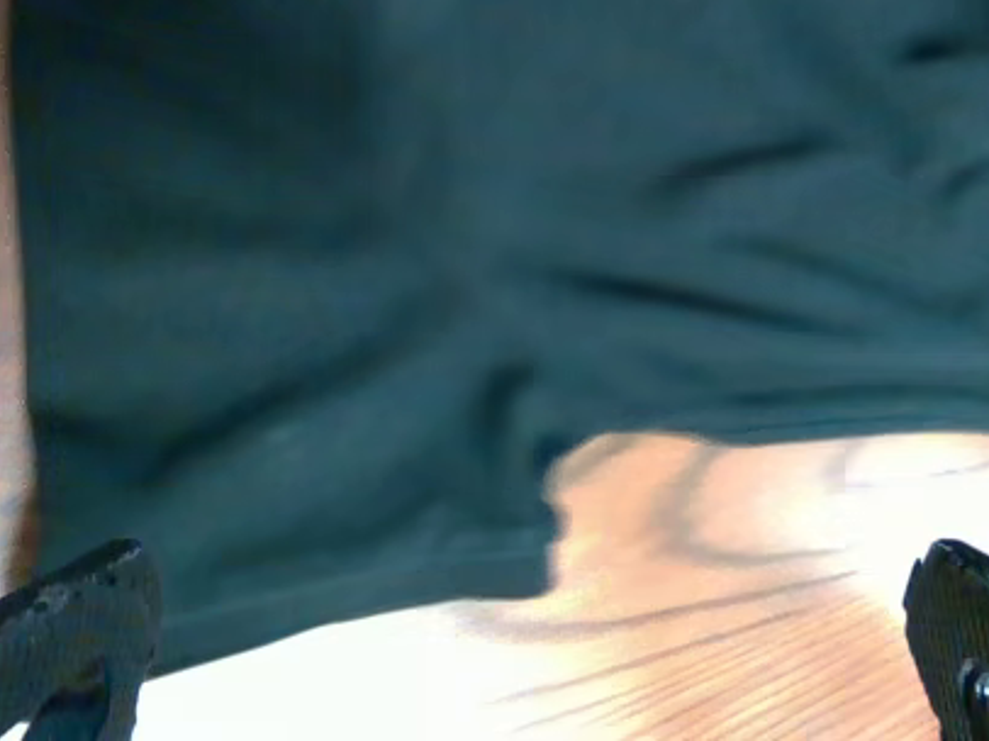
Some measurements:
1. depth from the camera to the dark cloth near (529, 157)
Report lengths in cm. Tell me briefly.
Close to 26.9 cm.
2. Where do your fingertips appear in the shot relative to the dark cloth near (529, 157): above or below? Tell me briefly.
In the shot, the fingertips are below the dark cloth near (529, 157).
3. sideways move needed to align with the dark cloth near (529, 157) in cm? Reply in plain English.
0.3 cm left to line up with the dark cloth near (529, 157).
